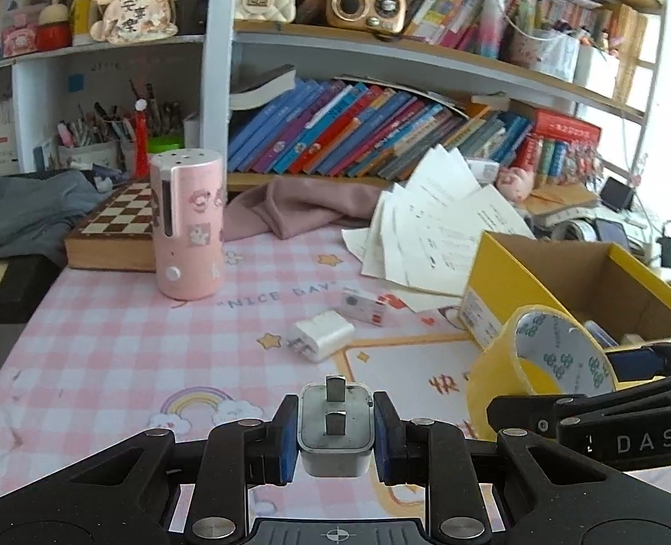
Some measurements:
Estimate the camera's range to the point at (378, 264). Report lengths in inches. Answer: Its depth is about 23.7 inches.
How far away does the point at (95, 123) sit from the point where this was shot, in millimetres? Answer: Approximately 766 millimetres.
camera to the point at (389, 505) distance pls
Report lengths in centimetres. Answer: Depth: 28.4 centimetres.
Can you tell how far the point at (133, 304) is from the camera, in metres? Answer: Close to 0.466 metres.
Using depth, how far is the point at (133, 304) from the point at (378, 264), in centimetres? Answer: Best guess: 33.4 centimetres.
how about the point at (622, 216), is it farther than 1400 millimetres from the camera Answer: No.
